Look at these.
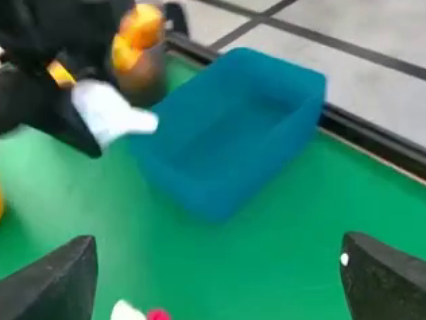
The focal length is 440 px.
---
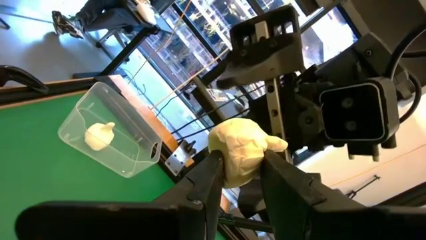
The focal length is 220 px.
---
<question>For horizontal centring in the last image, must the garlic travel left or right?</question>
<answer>right</answer>
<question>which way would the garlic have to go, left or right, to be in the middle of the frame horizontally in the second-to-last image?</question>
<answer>right</answer>
